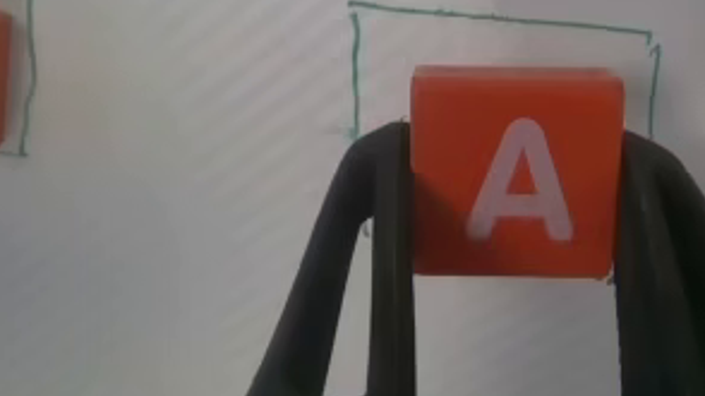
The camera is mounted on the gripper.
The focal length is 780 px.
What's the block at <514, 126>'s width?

2.9 centimetres.

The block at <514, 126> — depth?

11.0 centimetres.

